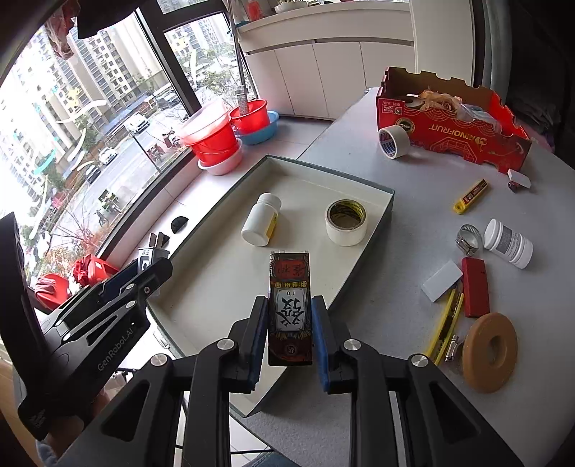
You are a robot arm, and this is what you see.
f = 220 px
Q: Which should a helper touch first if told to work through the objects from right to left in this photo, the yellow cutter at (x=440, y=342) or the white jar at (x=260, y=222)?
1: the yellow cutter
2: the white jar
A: 1
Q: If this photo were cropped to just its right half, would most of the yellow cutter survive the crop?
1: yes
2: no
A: 1
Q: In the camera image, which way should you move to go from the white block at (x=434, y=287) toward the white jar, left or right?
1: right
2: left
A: 2
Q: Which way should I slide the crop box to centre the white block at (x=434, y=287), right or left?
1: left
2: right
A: 2
